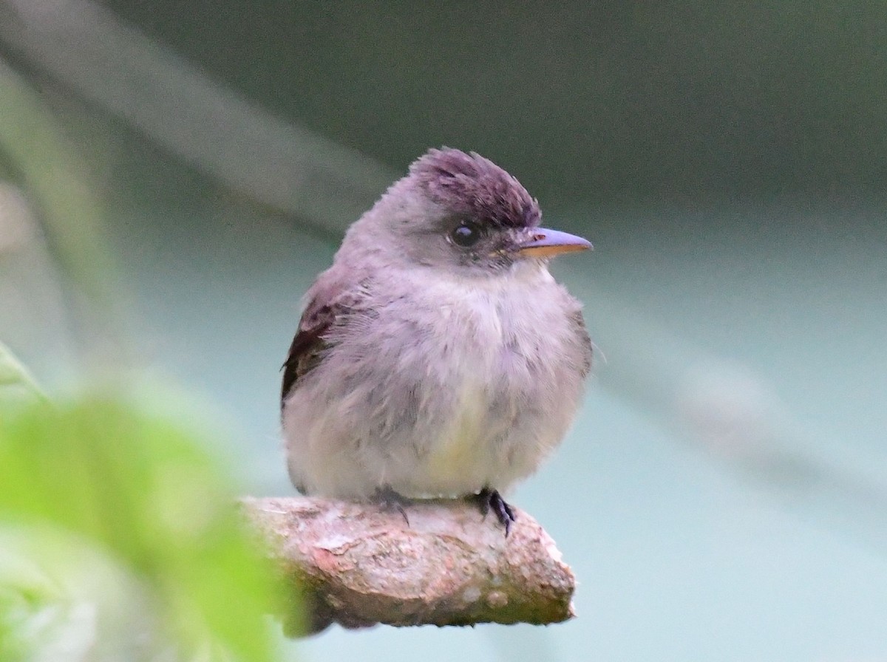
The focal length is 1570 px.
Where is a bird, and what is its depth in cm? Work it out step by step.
Location: (434, 343)
Edges: (373, 498), (504, 171)
Apparent size = sqrt((504 - 373)**2 + (498 - 171)**2) = 352 px
Real size ~ 7.2 cm
Depth = focal length * real size / apparent size = 1570 * 7.2 / 352 = 32.1 cm
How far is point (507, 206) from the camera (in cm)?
32.7
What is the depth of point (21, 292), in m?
0.17
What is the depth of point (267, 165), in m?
0.37
